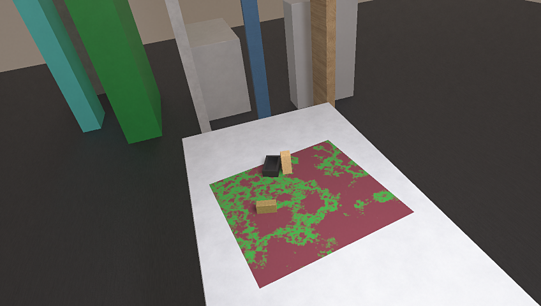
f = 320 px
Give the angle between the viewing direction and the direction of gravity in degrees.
54

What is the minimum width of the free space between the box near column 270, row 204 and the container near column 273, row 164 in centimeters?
12

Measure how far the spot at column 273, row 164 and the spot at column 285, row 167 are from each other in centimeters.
6

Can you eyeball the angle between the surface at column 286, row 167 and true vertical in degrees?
0

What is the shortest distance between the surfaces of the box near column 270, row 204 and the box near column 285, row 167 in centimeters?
13

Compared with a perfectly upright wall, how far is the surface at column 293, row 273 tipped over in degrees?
87

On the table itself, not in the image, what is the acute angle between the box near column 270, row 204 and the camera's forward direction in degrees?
86

